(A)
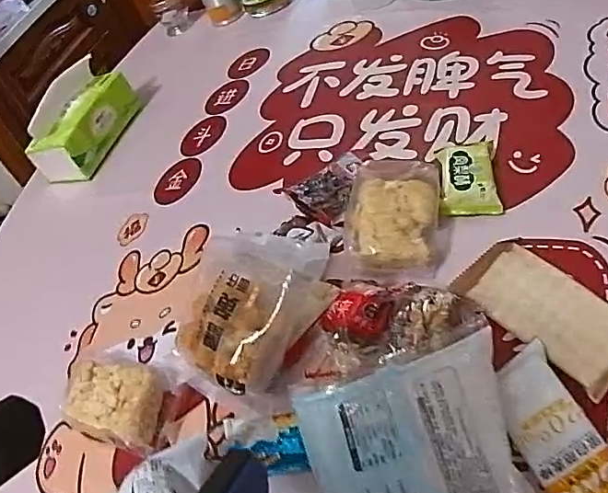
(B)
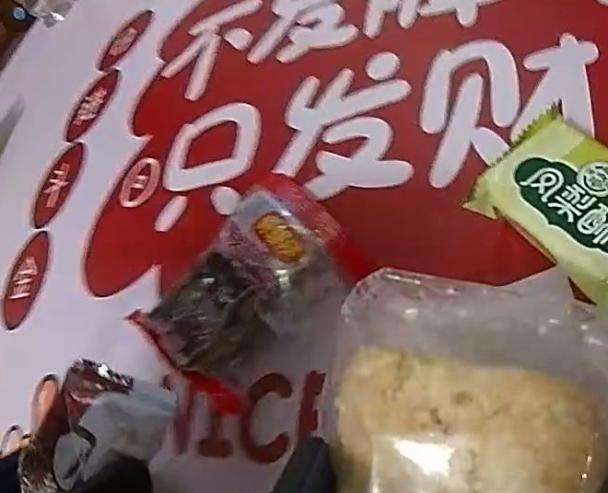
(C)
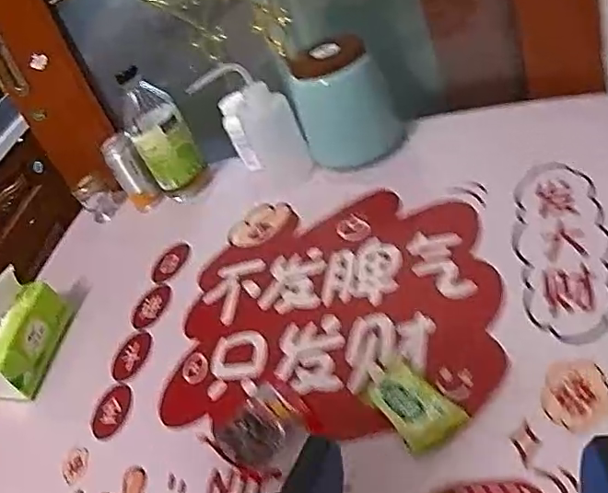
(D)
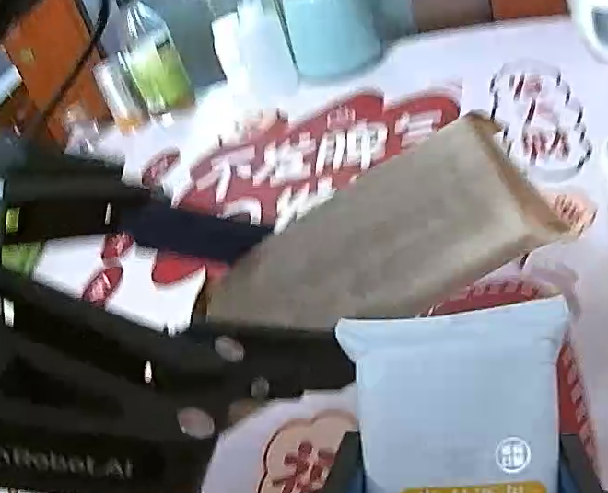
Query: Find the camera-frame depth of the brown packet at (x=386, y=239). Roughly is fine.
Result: 15 cm
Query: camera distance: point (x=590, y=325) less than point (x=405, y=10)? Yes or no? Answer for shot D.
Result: yes
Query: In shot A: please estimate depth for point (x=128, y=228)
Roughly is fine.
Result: 56 cm
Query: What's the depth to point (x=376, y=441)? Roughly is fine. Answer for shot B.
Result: 10 cm
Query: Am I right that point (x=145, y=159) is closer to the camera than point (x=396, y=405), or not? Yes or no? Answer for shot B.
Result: no
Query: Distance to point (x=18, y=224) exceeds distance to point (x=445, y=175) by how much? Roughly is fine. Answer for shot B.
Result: 17 cm
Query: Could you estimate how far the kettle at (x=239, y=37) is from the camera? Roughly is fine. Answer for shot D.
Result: 69 cm
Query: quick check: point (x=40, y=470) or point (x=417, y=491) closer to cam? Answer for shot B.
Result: point (x=417, y=491)
